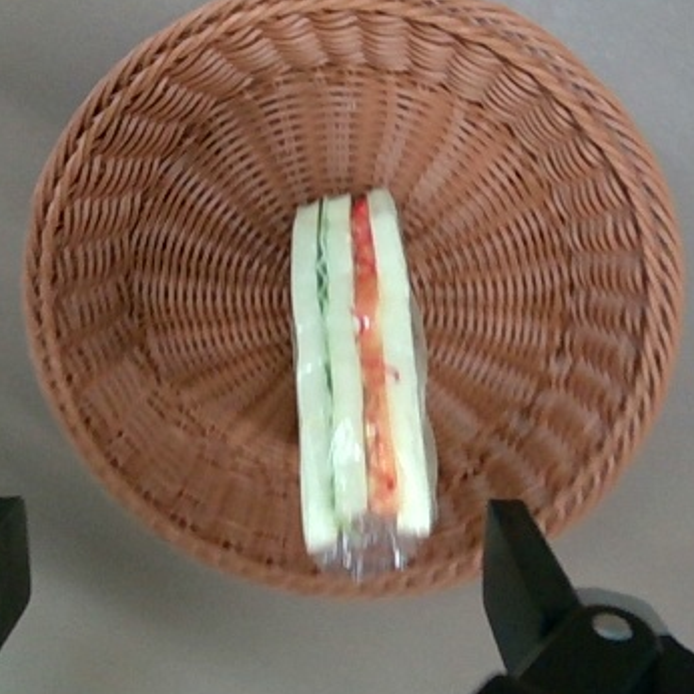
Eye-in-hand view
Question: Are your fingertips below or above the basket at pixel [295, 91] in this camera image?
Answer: below

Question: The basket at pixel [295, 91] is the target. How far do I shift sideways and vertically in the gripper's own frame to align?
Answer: right by 2 mm, up by 97 mm

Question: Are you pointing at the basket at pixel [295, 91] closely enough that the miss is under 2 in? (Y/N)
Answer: N

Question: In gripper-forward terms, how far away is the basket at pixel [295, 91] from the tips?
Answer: 213 mm

